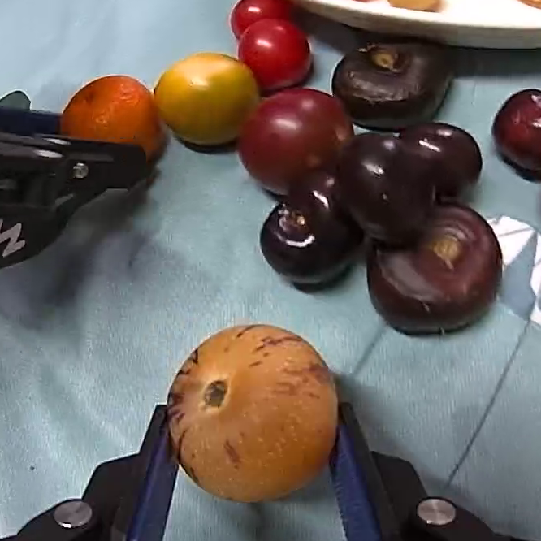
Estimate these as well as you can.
### If pixels are streamed from the bottom row upward, does the tan round fruit at [252, 401] arrive after the big dark fruit at [436, 284]?
no

### Which side should I shove the white plate at [495, 20] from, right or left, so it slides out of the frame across the more distant side edge?
right

### Would a hand coming straight in from the right edge of the frame pass the big dark fruit at [436, 284]'s horizontal position before reaching the tan round fruit at [252, 401]'s?
yes

### Suppose the frame were flipped horizontally; would the dark round fruit at [310, 240] then be leftward of the big dark fruit at [436, 284]?
no

